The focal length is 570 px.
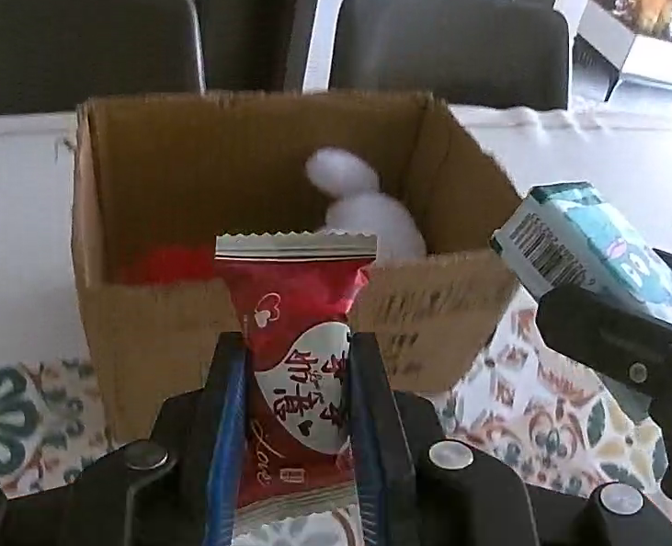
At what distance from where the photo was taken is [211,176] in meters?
0.362

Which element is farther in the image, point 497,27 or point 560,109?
point 560,109

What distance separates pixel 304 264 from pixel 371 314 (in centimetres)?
15.7

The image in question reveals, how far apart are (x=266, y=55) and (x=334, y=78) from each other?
1.102m

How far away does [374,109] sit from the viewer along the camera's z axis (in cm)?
36.3

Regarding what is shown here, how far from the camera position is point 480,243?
1.138ft

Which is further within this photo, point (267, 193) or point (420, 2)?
point (420, 2)

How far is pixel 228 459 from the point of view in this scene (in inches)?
3.31

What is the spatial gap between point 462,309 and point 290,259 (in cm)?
19.6

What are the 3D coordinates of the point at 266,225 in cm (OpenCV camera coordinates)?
(-5.1, -3.4, 40.9)

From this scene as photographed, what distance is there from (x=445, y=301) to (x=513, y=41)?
561 millimetres

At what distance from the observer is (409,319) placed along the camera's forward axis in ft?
0.949

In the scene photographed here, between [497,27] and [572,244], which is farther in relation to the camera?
[497,27]

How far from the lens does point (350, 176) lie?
0.364 m

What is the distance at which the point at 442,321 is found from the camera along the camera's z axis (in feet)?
0.995

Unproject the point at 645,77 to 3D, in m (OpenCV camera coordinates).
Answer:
(1.557, -0.914, 2.380)

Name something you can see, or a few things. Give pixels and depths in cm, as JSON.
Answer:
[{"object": "red snack packet", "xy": [299, 364], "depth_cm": 11.2}, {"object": "cardboard box", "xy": [180, 333], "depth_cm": 24.6}]

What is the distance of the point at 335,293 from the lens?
0.119 meters
